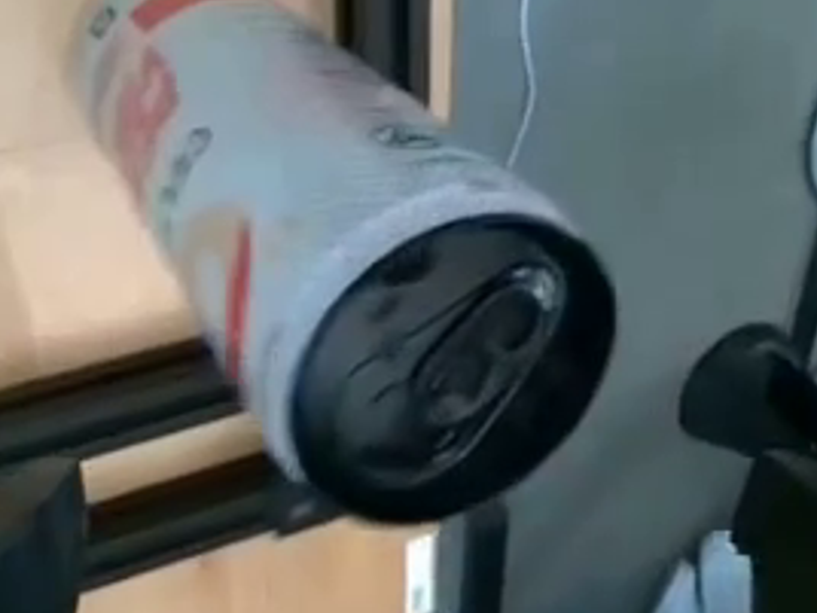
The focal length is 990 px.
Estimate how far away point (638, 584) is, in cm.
197.1
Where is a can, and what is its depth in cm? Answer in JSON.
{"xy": [400, 297], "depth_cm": 14.3}
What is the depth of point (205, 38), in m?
0.197
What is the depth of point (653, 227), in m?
1.494
